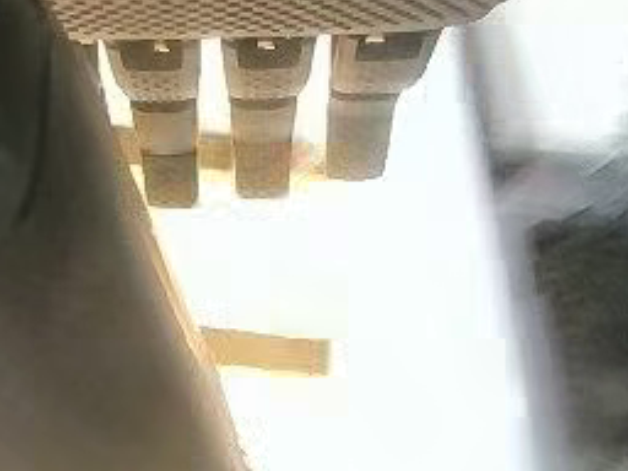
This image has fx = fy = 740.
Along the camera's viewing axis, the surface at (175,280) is seven centimetres out.
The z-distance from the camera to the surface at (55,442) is six centimetres.
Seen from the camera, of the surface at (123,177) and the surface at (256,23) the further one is the surface at (256,23).
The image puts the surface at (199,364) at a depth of seven centimetres.
